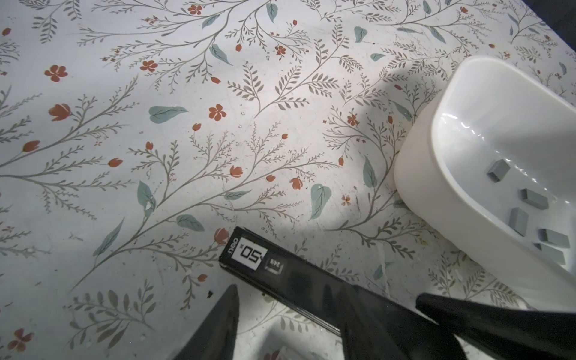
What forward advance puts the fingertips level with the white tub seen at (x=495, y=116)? 0.163 m
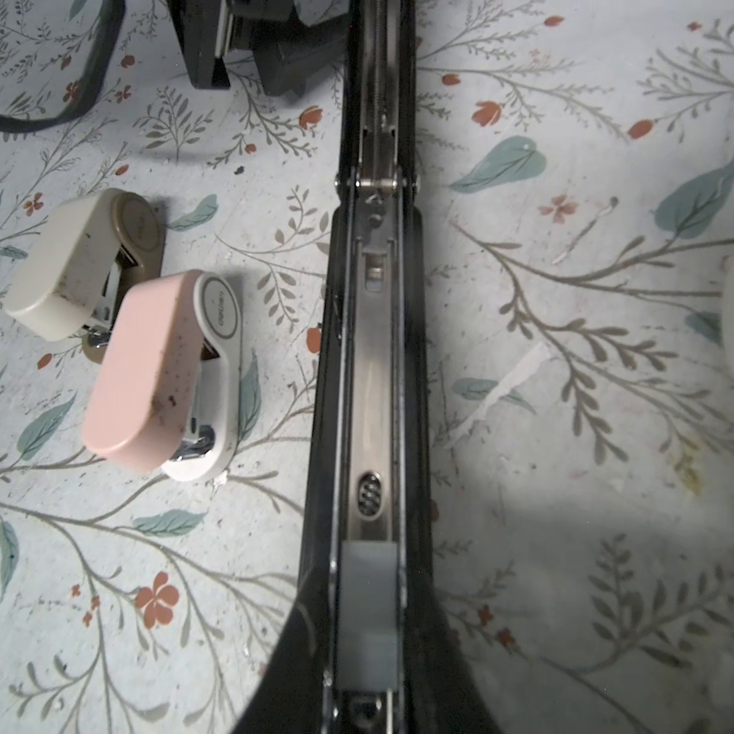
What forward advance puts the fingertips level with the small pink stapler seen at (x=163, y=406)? 0.036 m
